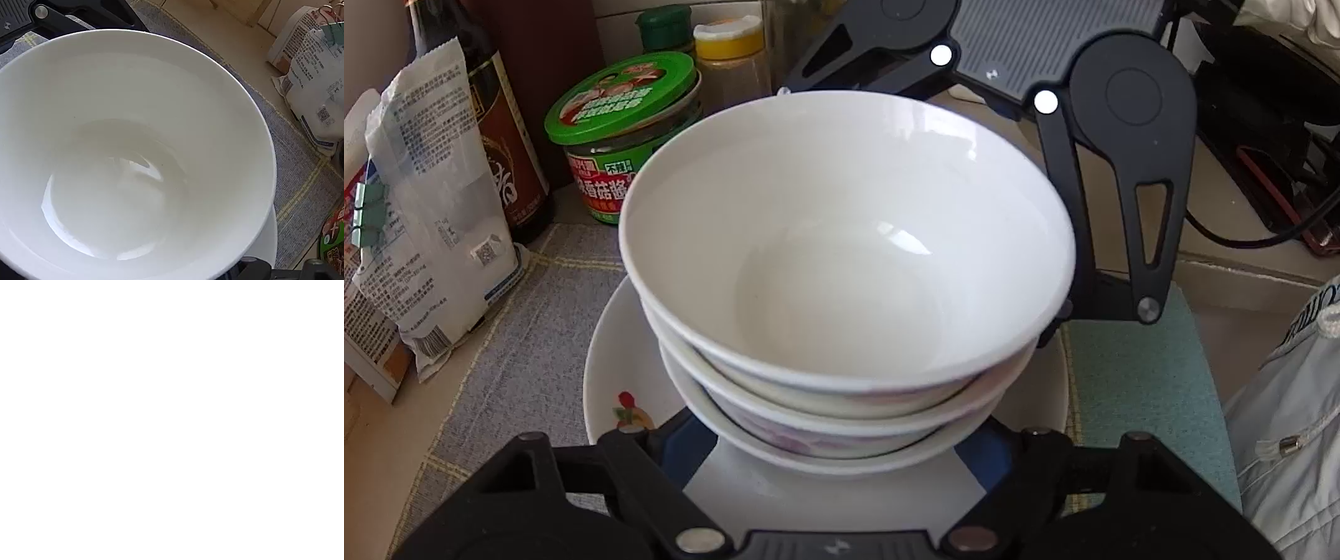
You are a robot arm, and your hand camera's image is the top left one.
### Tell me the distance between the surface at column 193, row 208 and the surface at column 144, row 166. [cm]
2.9 cm

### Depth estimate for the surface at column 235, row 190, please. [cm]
11.0 cm

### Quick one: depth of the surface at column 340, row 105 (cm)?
24.9 cm

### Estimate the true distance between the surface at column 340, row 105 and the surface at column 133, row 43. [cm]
21.0 cm

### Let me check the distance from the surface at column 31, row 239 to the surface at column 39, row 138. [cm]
4.6 cm

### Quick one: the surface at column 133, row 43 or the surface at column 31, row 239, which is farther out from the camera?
the surface at column 133, row 43

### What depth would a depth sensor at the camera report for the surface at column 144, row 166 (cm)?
13.7 cm

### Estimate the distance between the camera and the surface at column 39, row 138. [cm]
12.1 cm

